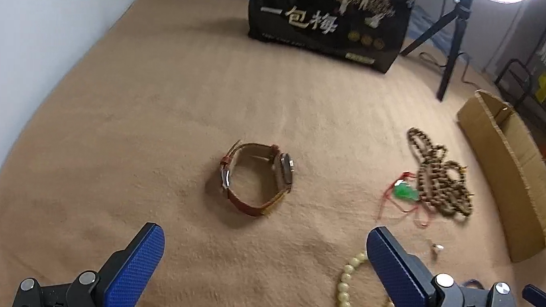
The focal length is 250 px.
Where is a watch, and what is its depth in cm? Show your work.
Pixel: (258, 179)
Edge pixels: (229, 202), (280, 149)
Apparent size = √((280 - 229)² + (202 - 149)²) = 74 px
Real size ≈ 5.9 cm
Distance = focal length × real size / apparent size = 250 × 5.9 / 74 = 19.9 cm
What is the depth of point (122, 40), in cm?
31.0
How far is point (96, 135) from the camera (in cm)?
20.6
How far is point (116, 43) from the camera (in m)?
0.31
